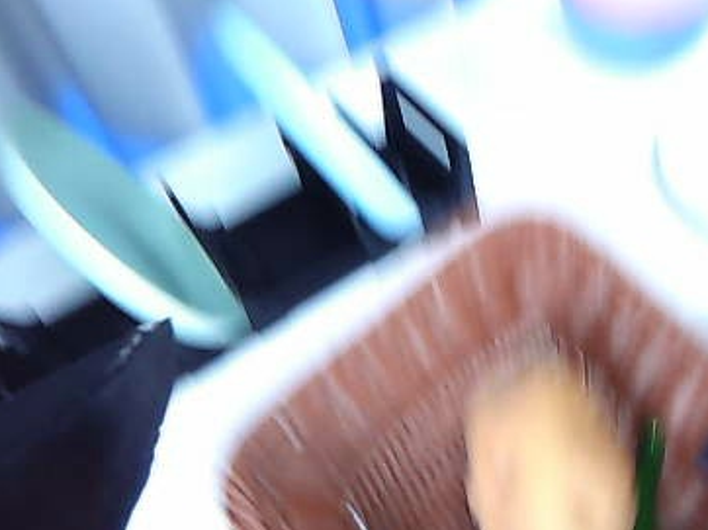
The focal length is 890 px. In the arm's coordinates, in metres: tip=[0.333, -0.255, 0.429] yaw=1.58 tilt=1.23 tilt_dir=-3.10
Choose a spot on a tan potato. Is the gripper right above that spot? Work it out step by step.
Tan potato: at (552, 503)
Where the gripper would land: below the image
Error right in the image ≈ 0.008 m
Error up in the image ≈ 0.105 m
Image right, in the arm's axes = (cos(yaw), sin(yaw)) = (cos(1.58), sin(1.58)) = (-0.009, 1.000)
Image up, in the arm's axes = (-sin(yaw), cos(yaw)) = (-1.000, -0.009)
Move = error right × image right + error up × image up = 0.008 × (-0.009, 1.000) + 0.105 × (-1.000, -0.009) = (-0.105, 0.007) m
New position = tip + move = (0.333, -0.255) + (-0.105, 0.007) = (0.228, -0.248) m
Distance to move = √((-0.105)² + 0.007²) = 0.105 m
Lined up (within 0.02 m)? 0.105 ≥ 0.02, so no
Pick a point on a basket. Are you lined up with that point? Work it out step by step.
Basket: at (349, 509)
Where the gripper would land: below the image
Error right in the image ≈ -0.098 m
Error up in the image ≈ 0.156 m
Image right, in the arm's axes = (cos(yaw), sin(yaw)) = (cos(1.58), sin(1.58)) = (-0.009, 1.000)
Image up, in the arm's axes = (-sin(yaw), cos(yaw)) = (-1.000, -0.009)
Move = error right × image right + error up × image up = -0.098 × (-0.009, 1.000) + 0.156 × (-1.000, -0.009) = (-0.155, -0.099) m
New position = tip + move = (0.333, -0.255) + (-0.155, -0.099) = (0.178, -0.354) m
Distance to move = √((-0.155)² + (-0.099)²) = 0.184 m
Lined up (within 0.02 m)? 0.184 ≥ 0.02, so no
